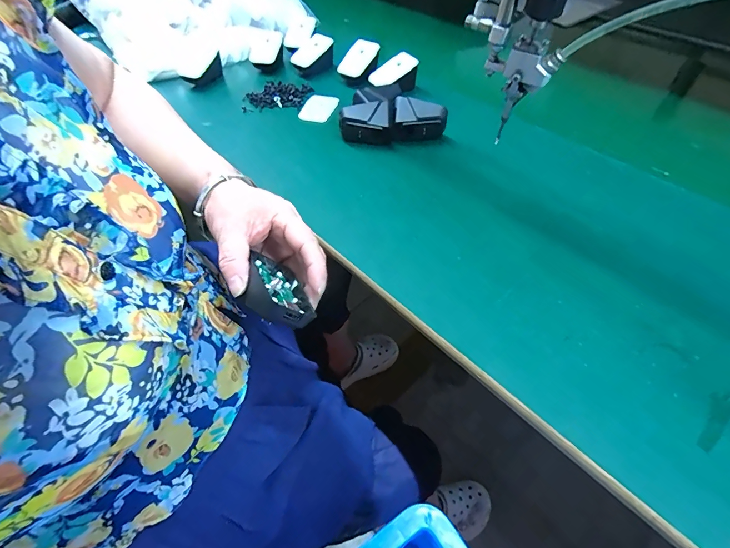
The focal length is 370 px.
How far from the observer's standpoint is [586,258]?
355mm

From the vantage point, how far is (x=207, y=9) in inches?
25.20

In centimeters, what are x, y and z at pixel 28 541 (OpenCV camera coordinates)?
(-24.1, 19.1, 26.2)

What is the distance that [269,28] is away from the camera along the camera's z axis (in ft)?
2.098

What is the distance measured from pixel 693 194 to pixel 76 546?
26.50 inches

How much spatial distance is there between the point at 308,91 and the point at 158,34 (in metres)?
0.297

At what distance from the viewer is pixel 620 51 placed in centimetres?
132.2

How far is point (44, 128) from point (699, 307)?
1.611ft

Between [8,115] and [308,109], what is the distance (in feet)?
1.356

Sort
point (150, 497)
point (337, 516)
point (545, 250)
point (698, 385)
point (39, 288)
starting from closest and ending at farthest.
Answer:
point (39, 288)
point (698, 385)
point (150, 497)
point (545, 250)
point (337, 516)

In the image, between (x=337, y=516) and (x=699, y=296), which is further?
(x=337, y=516)

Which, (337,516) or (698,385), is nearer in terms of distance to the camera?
(698,385)

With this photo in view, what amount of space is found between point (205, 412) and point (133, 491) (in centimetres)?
7.5

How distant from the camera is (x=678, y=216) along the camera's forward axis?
0.393 m

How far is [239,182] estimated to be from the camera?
0.997ft

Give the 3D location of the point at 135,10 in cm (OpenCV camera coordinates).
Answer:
(-38.5, -44.2, 61.4)

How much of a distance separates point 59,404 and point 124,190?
5.30 inches

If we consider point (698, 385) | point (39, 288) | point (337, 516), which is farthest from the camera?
point (337, 516)

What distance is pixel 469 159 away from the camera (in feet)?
1.503

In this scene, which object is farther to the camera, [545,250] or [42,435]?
[545,250]

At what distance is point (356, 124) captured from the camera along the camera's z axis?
0.455 m

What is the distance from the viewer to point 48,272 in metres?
0.189

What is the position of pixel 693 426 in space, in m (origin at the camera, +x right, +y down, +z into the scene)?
(0.232, 0.108, 0.259)
